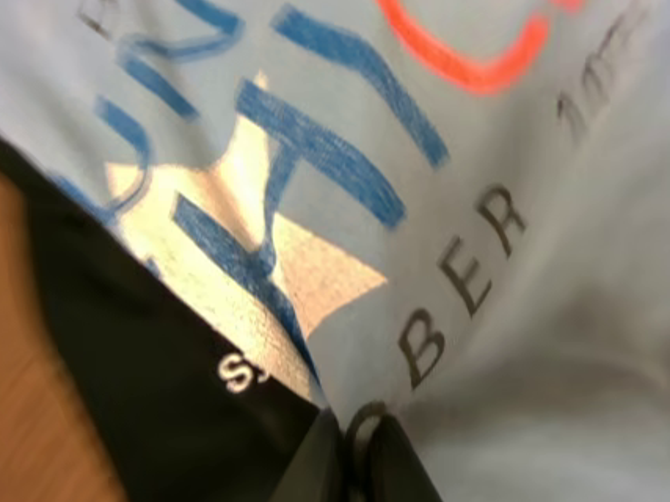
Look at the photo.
quick check: the surface at (113, 287) or the surface at (292, 284) closer to cam? Format: JSON
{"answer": "surface at (292, 284)"}
quick check: the surface at (391, 52) or the surface at (212, 366) closer to cam? Format: JSON
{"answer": "surface at (391, 52)"}
quick check: the surface at (36, 374) or the surface at (355, 145) closer to cam? Format: JSON
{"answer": "surface at (355, 145)"}
Any idea how far the surface at (36, 374) is from the surface at (567, 245) (millimeters)? Format: JSON
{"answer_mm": 234}
How far is the surface at (567, 245) from where the picture was taken (millimeters)? Format: JSON
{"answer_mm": 173}
